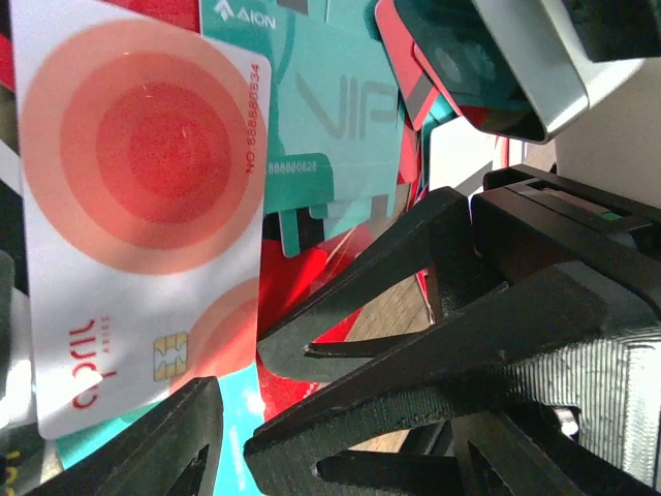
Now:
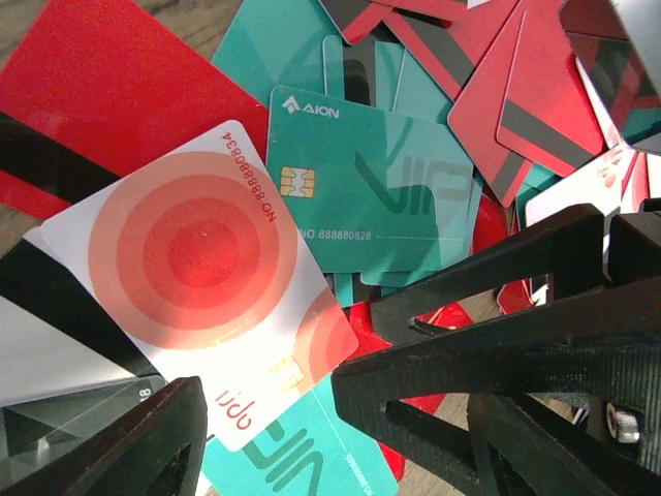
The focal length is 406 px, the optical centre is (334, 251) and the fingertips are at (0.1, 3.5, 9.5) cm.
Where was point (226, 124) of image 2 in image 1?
out of view
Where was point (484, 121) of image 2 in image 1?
[404, 32]
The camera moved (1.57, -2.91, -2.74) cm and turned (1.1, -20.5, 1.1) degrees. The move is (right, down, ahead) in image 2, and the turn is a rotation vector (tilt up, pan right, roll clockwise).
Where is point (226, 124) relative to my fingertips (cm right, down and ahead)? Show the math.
Match in image 1: out of view, so can't triangulate
Estimated depth ≈ 10.8 cm
Right of the camera = (x − centre x) × depth / focal length = (226 − 334) × 10.8 / 406 = -2.9 cm
Down from the camera = (y − centre y) × depth / focal length = (124 − 251) × 10.8 / 406 = -3.4 cm
From the fingertips = (right, down, depth) − fingertips = (-2.9, -3.4, 10.8) − (0.1, 3.5, 9.5) = (-3.0, -6.9, 1.3) cm
If I closed now, would that point be between the fingertips? no
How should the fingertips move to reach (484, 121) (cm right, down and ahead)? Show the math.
Match in image 1: (404, 32)
Lens distortion: small
Corrected for the turn = (404, 32) rotated by (-1.1, 20.5, -1.1) degrees = (564, 10)
Parallax in y = 10 − 121 = -111 px
Pixels from centre = 10 − 251 = -241 px
Depth = (focal length × move down − pixels from centre × move ahead) / parallax = (406 × (-2.91) − (-241) × (-2.74)) / (-111) = (-1181.46 − 660.34) / (-111) = -1841.8 / (-111) = 16.6 cm
Right of the camera = (x − centre x) × depth / focal length = (484 − 334) × 16.6 / 406 = 6.1 cm
Down from the camera = (y − centre y) × depth / focal length = (121 − 251) × 16.6 / 406 = -5.3 cm
From the fingertips = (right, down, depth) − fingertips = (6.1, -5.3, 16.6) − (0.1, 3.5, 9.5) = (6.0, -8.8, 7.1) cm
If I closed now, would that point be between the fingertips? no
